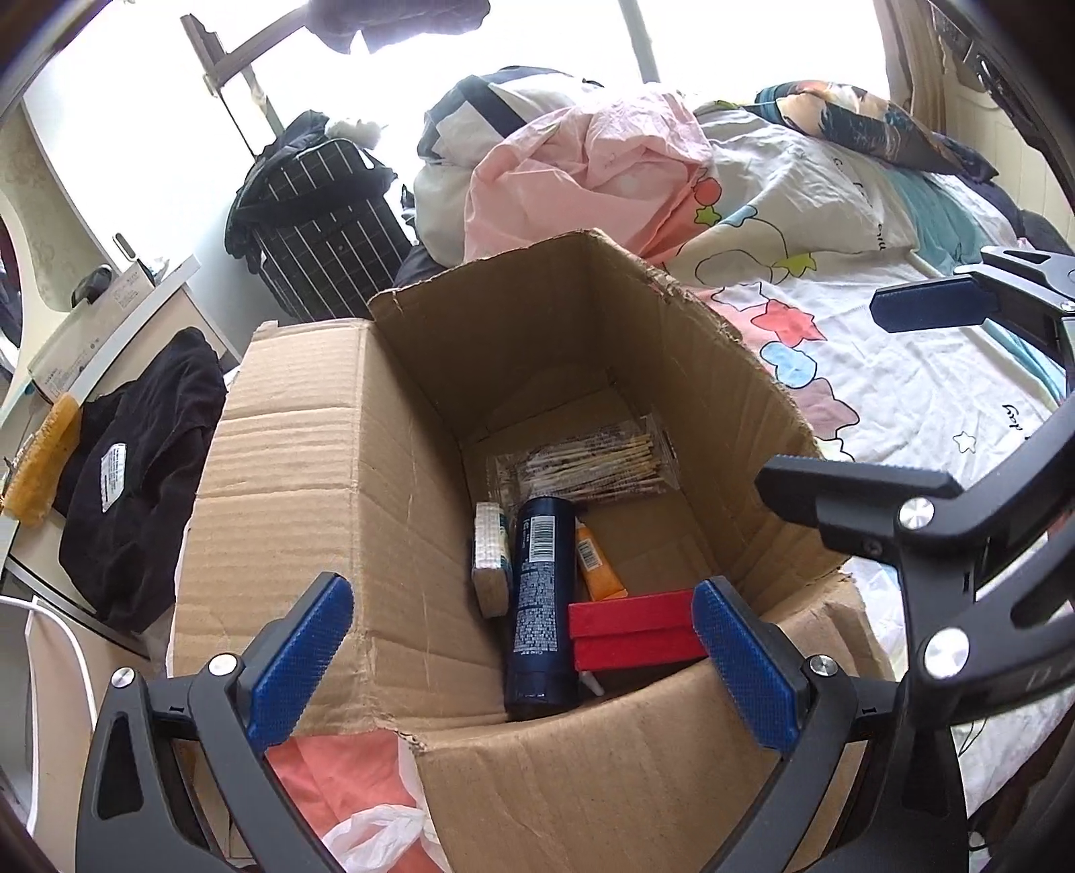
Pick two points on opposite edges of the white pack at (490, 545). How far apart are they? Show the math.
Physical size: about 7.5 cm
Edge pixels: (490, 502), (490, 618)
Size in the image = 618 - 502 = 116 px
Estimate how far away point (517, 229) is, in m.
0.430
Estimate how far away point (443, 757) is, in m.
0.095
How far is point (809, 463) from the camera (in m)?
0.076
